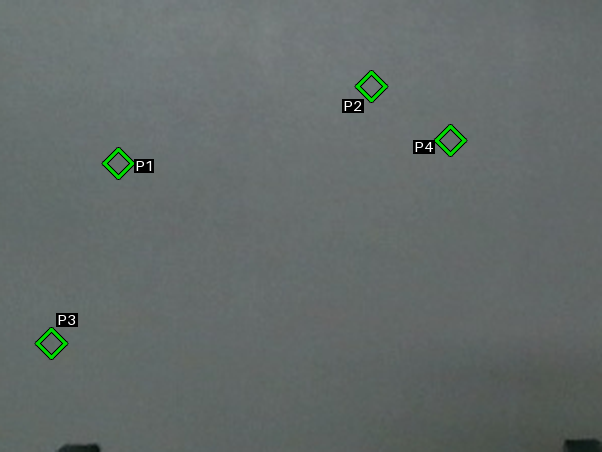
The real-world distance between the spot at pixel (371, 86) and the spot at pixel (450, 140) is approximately 8 cm.
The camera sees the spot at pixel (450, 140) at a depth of 64 cm.
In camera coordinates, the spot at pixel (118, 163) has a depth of 68 cm.
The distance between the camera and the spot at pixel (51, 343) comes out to 71 cm.
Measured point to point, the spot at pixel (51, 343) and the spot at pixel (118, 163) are 17 cm apart.
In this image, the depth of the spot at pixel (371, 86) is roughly 64 cm.
